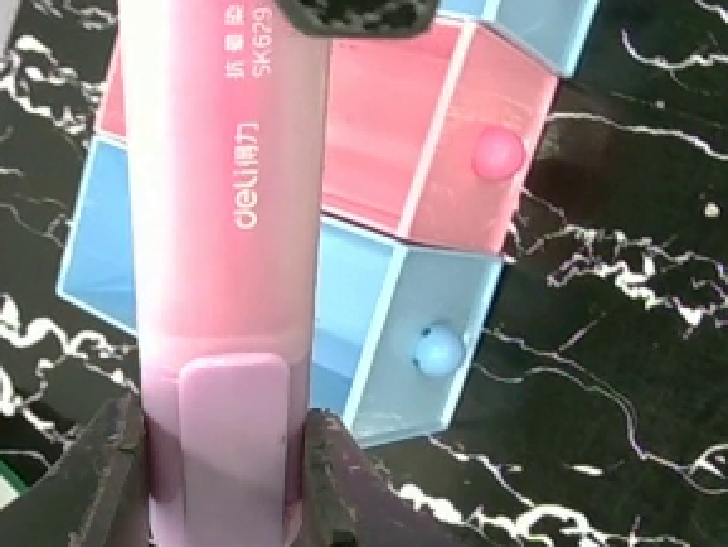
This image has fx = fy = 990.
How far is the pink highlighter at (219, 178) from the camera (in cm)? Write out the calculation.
Actual size ≈ 2.3 cm
Endpoints: (129, 178), (320, 180)
Apparent size = √((320 − 129)² + (180 − 178)²) = 191 px
Distance = focal length × actual size ÷ apparent size = 990 × 2.3 ÷ 191 = 11.9 cm
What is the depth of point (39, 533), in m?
0.094
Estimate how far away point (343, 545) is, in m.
0.094
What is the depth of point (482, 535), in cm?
38.5
